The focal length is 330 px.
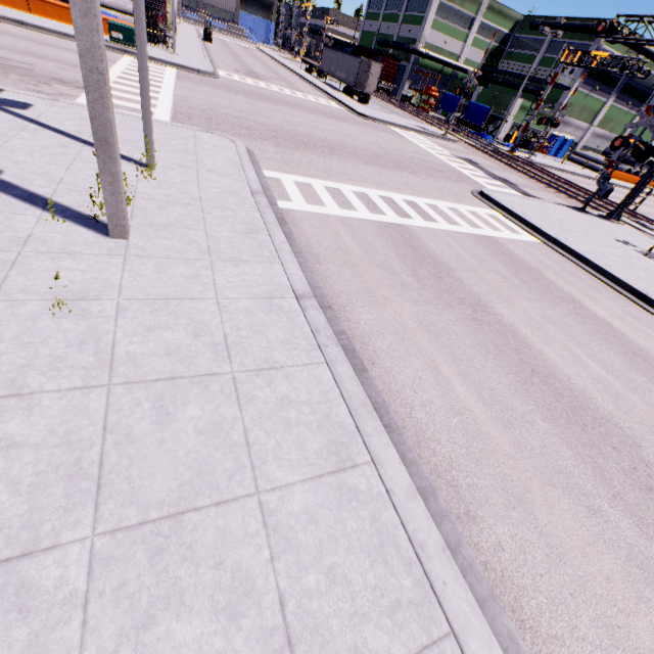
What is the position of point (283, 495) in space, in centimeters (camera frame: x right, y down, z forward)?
(-40, 156, 304)

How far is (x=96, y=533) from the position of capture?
2484mm

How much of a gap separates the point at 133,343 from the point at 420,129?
33.3 metres

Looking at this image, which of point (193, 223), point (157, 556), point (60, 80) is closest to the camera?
point (157, 556)

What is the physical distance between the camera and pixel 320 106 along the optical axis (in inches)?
1008

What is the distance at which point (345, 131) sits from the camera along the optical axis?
2025cm

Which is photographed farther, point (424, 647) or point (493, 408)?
point (493, 408)

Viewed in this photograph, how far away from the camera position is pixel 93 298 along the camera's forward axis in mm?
4246

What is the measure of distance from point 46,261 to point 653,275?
18.1 meters

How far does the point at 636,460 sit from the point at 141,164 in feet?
37.2

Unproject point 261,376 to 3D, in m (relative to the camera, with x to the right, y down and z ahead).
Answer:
(-0.81, 0.61, 4.00)

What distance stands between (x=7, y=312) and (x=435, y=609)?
17.4ft

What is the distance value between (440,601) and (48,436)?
3.66 meters

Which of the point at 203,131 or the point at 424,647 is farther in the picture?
the point at 203,131

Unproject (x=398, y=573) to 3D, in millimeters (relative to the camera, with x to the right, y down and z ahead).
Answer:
(609, 2115, 2803)

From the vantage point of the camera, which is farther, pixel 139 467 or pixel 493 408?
pixel 493 408

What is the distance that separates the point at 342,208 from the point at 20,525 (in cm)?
942

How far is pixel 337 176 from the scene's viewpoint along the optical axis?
12.4 metres

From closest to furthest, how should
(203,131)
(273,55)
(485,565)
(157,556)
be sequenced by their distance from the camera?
(157,556)
(485,565)
(203,131)
(273,55)

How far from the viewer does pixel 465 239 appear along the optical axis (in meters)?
10.7

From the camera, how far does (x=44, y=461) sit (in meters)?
2.75

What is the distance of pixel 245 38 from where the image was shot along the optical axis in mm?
79500

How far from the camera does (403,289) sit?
7.10m
